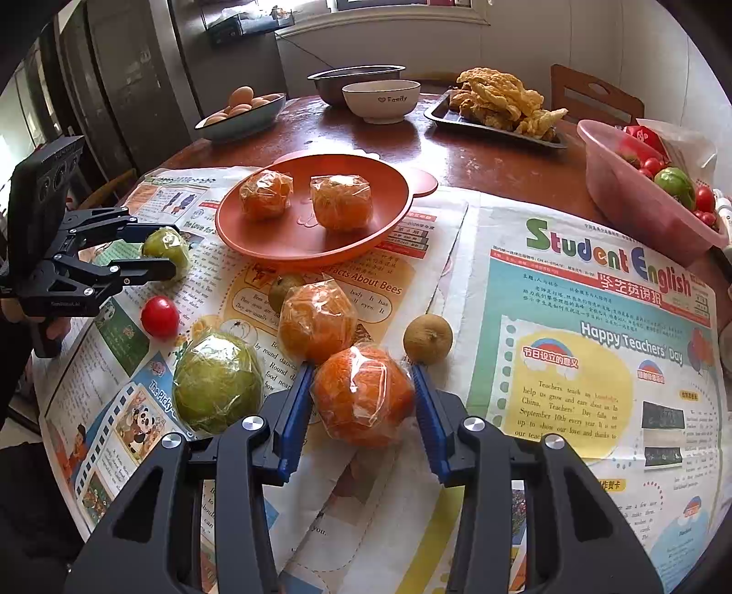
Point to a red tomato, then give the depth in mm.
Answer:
[159,316], 145 mm

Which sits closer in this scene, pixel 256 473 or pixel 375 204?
pixel 256 473

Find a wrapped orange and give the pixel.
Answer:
(362, 398)

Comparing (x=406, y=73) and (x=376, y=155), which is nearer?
(x=376, y=155)

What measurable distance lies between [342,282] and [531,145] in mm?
318

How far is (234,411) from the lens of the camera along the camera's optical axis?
0.319ft

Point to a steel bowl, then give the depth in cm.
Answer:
[355,76], 35.3 cm

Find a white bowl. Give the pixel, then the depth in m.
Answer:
(382, 103), 0.303 m

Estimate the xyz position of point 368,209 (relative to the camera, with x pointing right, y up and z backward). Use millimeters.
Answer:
(3, 58, -172)

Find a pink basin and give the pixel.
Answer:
(641, 201)

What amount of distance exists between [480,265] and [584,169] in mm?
274

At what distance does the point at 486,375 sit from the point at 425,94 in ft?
2.023

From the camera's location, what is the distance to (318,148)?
1.027ft

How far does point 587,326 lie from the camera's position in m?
0.128

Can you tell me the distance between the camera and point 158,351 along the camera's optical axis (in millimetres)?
153

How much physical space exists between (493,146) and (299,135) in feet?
0.903

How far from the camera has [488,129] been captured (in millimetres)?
277

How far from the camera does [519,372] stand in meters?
0.121

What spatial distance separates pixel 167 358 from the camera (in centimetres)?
14.9

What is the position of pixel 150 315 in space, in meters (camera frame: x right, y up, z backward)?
(-0.137, -0.010, -0.143)

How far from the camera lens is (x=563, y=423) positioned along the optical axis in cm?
10.1

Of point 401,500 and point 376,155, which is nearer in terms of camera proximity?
point 401,500
